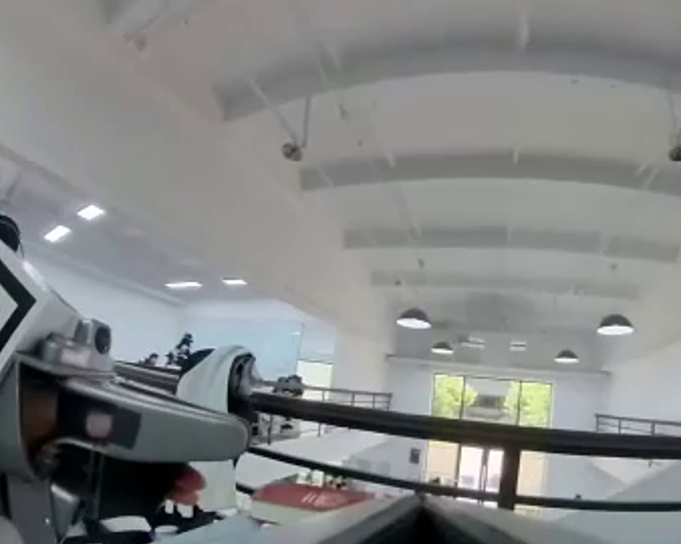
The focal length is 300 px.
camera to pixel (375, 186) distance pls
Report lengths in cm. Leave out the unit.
416.3
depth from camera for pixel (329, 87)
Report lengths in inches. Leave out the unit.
106.7
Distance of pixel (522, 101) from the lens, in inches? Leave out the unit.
96.3
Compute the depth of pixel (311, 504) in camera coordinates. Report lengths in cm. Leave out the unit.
59.2
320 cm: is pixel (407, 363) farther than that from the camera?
yes
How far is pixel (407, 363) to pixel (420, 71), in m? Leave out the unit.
5.342
